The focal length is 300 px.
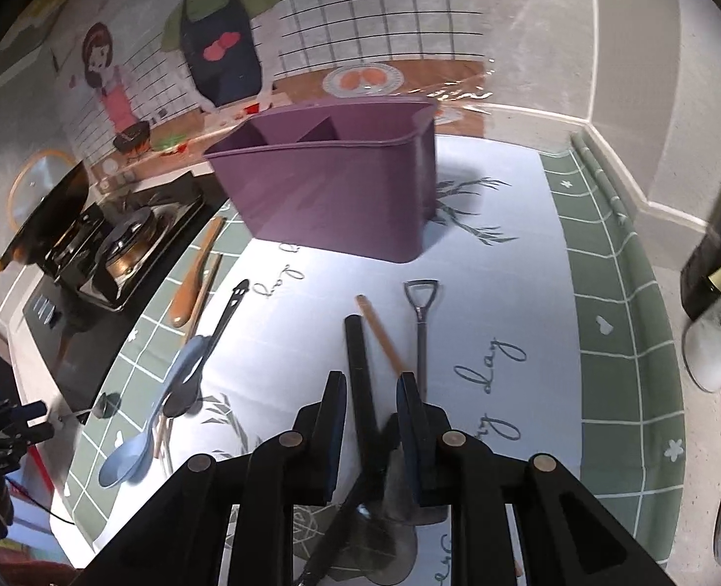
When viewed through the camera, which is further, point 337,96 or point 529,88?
point 337,96

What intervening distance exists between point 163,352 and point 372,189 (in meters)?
0.22

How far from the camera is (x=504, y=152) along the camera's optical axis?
0.33 m

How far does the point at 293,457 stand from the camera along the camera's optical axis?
6.9cm

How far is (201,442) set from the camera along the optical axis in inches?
6.64

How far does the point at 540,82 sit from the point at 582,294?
28.7 cm

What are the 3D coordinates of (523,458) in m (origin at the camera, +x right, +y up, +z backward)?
(0.088, -0.089, -0.129)

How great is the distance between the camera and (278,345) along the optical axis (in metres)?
0.21

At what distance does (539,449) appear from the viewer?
0.13m

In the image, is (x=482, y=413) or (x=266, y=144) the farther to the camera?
(x=266, y=144)

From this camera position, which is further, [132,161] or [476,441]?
[132,161]

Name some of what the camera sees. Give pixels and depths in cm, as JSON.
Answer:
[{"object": "black handle", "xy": [358, 358], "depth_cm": 19.0}, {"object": "small shovel-shaped spoon", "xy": [422, 314], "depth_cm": 20.3}, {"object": "blue spoon", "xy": [141, 442], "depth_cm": 16.9}, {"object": "wooden spoon", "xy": [195, 279], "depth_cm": 27.0}, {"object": "black slotted utensil", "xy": [225, 319], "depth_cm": 23.5}, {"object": "wooden chopstick", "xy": [380, 336], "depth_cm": 19.8}]

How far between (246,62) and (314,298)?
419 millimetres

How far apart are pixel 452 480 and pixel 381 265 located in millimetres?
189

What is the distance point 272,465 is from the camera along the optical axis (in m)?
0.07

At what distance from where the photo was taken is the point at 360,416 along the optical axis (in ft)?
0.54

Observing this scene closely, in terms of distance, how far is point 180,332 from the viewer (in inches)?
9.36

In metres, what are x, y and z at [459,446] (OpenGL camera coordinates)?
(0.026, -0.041, -0.070)
